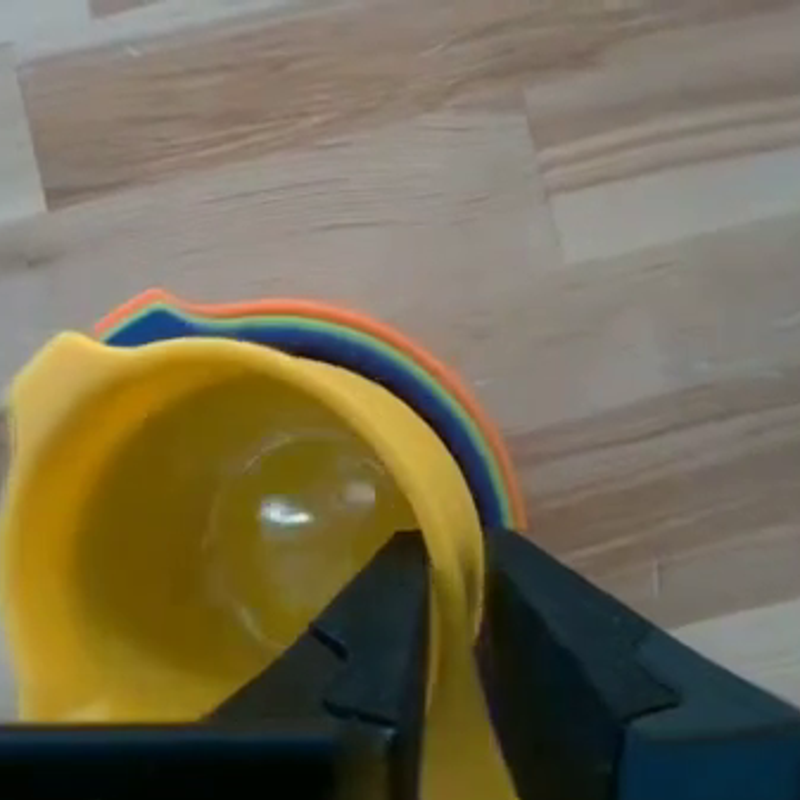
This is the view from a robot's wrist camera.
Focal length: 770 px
Along the approach axis, how far is the yellow cup ahead of the jaws in centimeters? Leave out the unit. Answer: 2.6
Sideways move to line up with the yellow cup, please. (in centimeters) Leave out the unit. Positive means right. Answer: -3.9
Please report the up or down distance, in the wrist camera image, between the gripper's pointing line and the yellow cup. (in centimeters) Leave out the unit. Positive means down. Answer: -0.3
